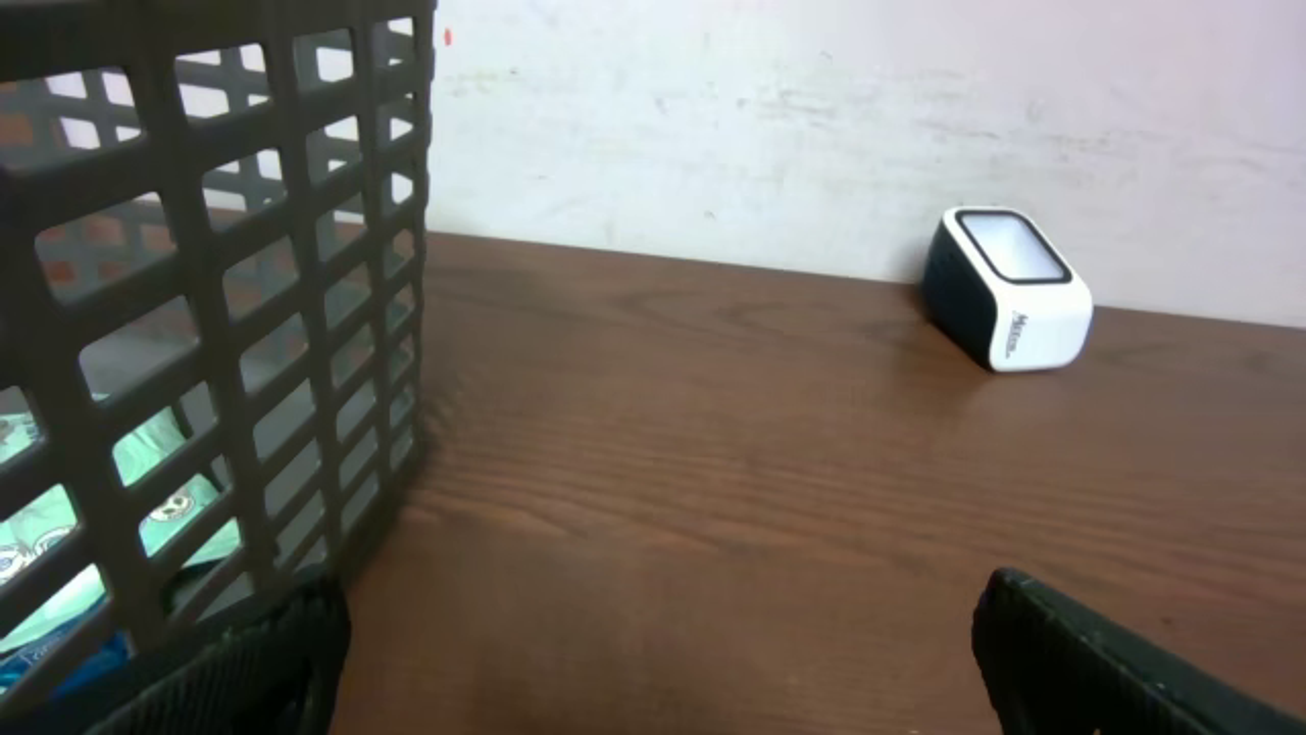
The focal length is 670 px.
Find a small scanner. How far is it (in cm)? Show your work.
Pixel: (1005, 290)
Opposite edges: (935, 231), (1076, 356)
Size in pixels = √((1076 - 935)² + (356 - 231)²) = 188 px
Real size ≈ 14.0 cm
Distance from the camera = focal length · real size / size in pixels = 670 · 14.0 / 188 = 49.9 cm
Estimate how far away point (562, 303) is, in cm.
52.2
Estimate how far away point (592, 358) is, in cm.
45.9
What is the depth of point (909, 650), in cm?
28.5
